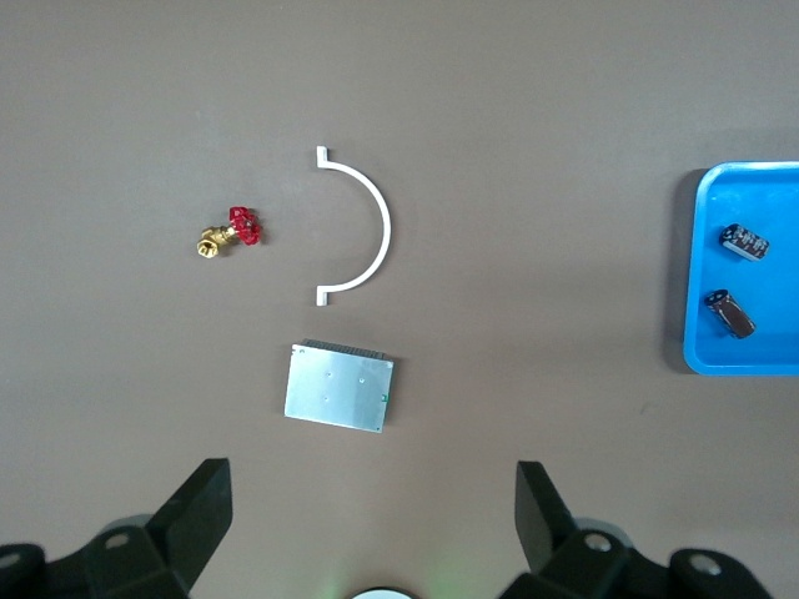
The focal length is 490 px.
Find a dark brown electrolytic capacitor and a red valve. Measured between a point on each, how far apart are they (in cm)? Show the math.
Dark brown electrolytic capacitor: pixel (722, 305), depth ≈ 59.8 cm
Red valve: pixel (242, 219), depth ≈ 58.7 cm
Offset across the image ≈ 60.2 cm
Depth offset = 59.8 - 58.7 = 1.1 cm
Straight-line distance = √(offset across the image² + depth offset²) = √(60.2² + 1.1²) = 60.2 cm
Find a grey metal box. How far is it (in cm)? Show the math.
Position in the image: (340, 383)
Edge pixels: (288, 376), (389, 394)
Apparent span = √((389 - 288)² + (394 - 376)²) = 103 px
Actual span ≈ 13.1 cm
Depth = focal length · actual span / apparent span = 490 · 13.1 / 103 = 62.3 cm
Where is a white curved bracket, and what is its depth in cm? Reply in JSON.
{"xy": [322, 162], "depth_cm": 59.6}
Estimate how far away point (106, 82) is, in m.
0.603
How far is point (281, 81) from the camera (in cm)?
59.7
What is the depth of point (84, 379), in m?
0.669
